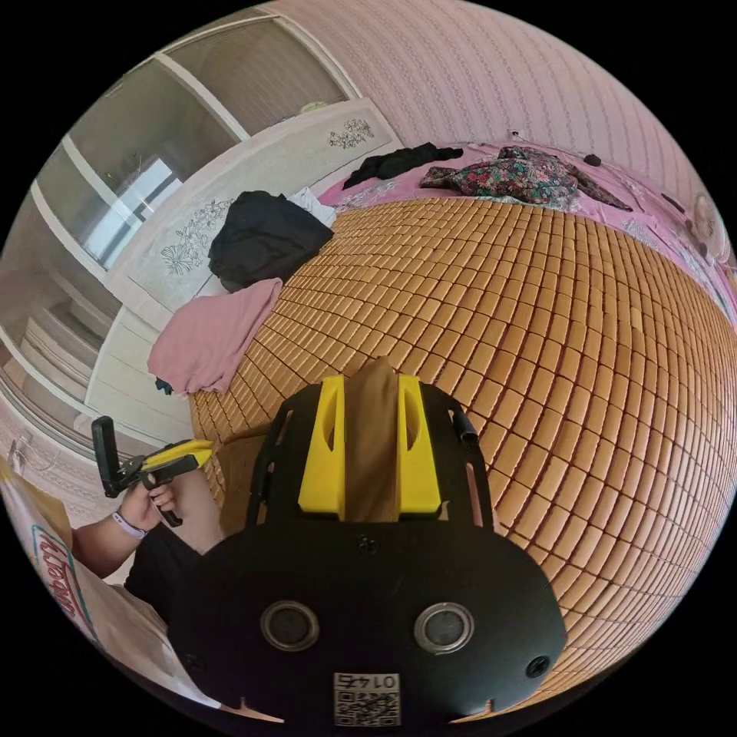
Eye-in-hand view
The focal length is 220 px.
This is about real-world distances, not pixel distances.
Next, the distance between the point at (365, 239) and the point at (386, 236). 0.056 m
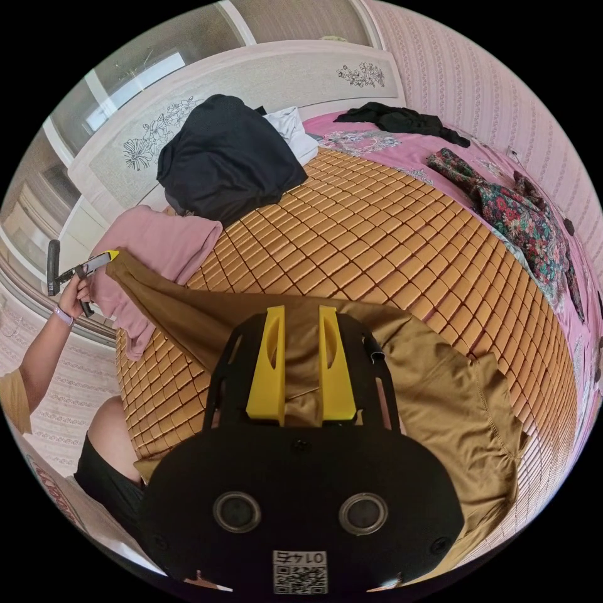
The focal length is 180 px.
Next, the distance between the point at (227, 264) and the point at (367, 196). 0.276 m
